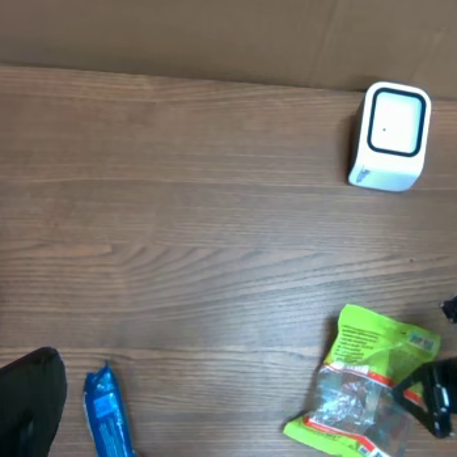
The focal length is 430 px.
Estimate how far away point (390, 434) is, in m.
0.495
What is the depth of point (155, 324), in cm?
50.2
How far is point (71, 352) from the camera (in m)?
0.478
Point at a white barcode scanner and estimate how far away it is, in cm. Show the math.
Position in the image: (393, 114)
Opposite edges: (382, 188), (397, 84)
Apparent span = sqrt((397 - 382)^2 + (188 - 84)^2) = 105 px
Actual span ≈ 13.8 cm
Depth = focal length * actual span / apparent span = 430 * 13.8 / 105 = 56.5 cm
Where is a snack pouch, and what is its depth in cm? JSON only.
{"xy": [355, 424], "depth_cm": 48.6}
